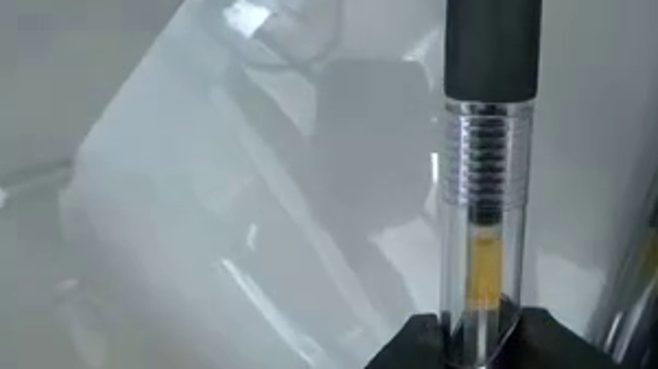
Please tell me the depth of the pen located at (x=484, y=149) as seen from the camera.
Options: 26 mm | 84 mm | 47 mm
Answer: 84 mm
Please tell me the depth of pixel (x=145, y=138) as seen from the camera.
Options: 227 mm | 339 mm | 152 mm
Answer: 152 mm
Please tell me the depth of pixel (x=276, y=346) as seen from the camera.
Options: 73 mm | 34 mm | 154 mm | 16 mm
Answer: 154 mm
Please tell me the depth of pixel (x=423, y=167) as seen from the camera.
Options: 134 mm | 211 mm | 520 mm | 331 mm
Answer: 134 mm
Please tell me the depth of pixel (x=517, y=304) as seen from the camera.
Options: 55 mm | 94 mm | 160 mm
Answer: 94 mm
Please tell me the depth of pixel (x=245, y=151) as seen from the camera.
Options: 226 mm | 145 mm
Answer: 145 mm
